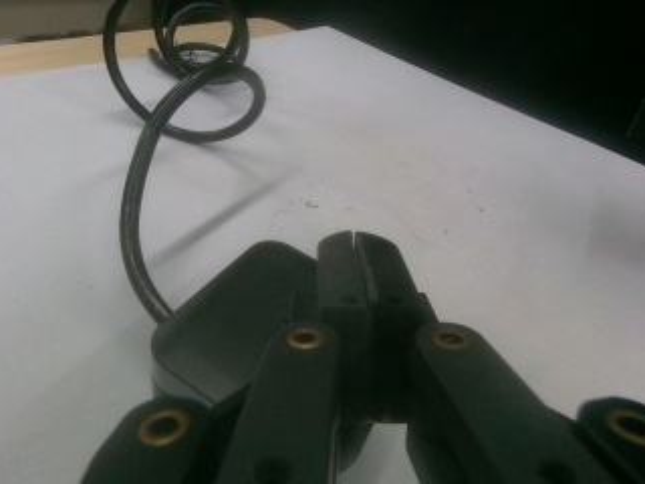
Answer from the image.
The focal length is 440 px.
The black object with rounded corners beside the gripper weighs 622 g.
(1) Need depth of the spot at x=230, y=319 from the camera. Roughly is fine. Tell me briefly.
Solution: Somewhere near 5 inches.
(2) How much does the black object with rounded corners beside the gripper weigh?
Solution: 622 g
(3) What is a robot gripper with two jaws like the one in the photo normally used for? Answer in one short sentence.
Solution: It is used for grasping and moving objects.
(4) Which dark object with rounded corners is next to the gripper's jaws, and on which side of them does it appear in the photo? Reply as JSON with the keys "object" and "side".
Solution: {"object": "black box-like object with a cable", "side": "left"}
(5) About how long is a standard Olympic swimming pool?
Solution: 50 metres
(6) Which object has the greater depth, the surface at x=559, y=107 or the surface at x=228, y=404? Tell me briefly.
Solution: The surface at x=559, y=107.
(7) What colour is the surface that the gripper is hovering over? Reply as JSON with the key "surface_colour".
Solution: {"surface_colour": "white"}
